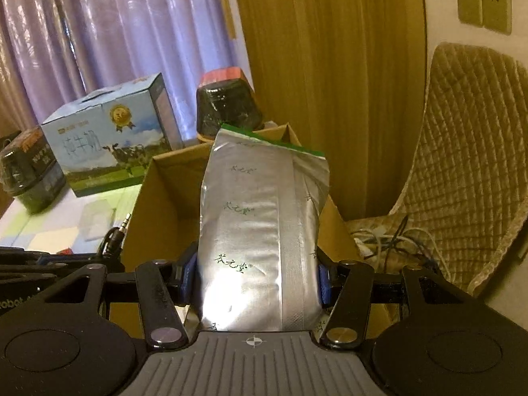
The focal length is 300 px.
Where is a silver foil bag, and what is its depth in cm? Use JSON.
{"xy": [264, 193], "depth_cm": 12.9}
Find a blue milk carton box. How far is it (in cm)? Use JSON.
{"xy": [104, 137], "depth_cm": 55.4}
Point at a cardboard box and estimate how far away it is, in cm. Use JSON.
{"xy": [164, 224], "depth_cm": 41.0}
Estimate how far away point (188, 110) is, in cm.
149.9
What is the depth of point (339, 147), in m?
0.825
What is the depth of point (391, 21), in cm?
63.7
